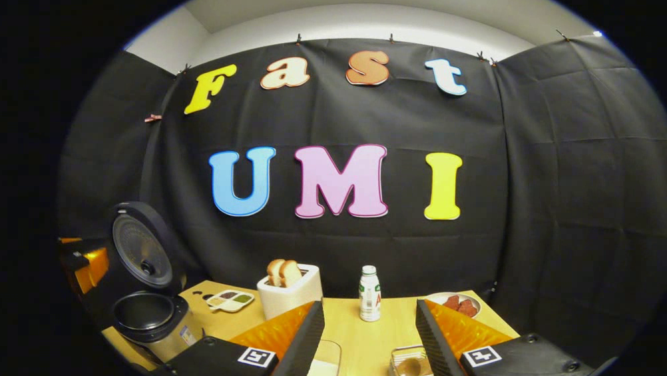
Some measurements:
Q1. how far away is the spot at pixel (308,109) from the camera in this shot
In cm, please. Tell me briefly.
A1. 88.5 centimeters from the camera.

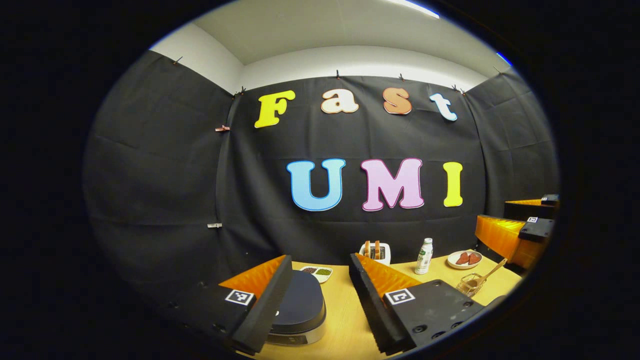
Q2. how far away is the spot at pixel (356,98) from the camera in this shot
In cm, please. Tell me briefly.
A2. 90.9 centimeters from the camera.

